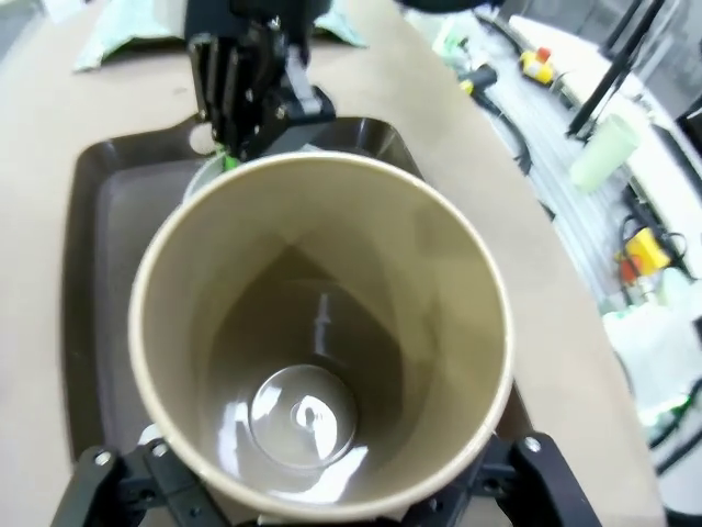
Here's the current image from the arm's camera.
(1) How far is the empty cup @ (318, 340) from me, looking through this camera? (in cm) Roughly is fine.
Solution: It's roughly 16 centimetres from the lens.
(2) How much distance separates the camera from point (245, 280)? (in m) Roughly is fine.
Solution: The depth is 0.13 metres.
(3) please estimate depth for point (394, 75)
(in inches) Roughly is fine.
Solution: About 18 inches.
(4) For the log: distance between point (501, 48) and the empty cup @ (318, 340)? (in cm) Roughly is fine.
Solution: Just about 112 centimetres.
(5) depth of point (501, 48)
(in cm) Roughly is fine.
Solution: Its depth is about 95 centimetres.
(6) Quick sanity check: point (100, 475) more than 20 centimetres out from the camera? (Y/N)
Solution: N
